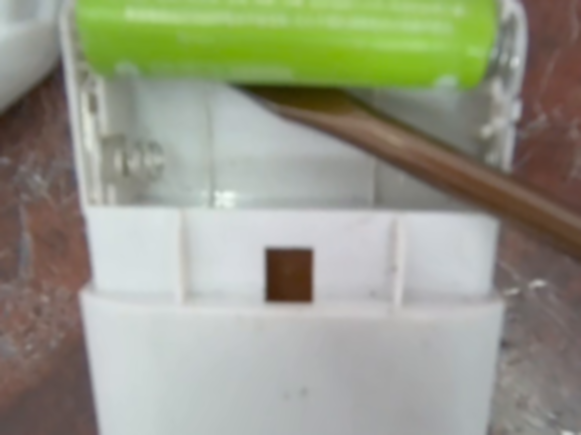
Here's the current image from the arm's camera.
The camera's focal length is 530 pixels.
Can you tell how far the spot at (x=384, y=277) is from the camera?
around 0.064 meters

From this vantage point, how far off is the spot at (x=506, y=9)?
around 0.065 meters

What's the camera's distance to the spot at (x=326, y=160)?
around 0.069 meters

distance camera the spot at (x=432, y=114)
around 0.068 meters

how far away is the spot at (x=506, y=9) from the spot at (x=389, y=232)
around 0.028 meters

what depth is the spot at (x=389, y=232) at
around 0.063 meters

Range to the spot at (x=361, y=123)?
around 0.066 meters

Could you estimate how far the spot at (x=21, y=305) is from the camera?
around 0.083 meters

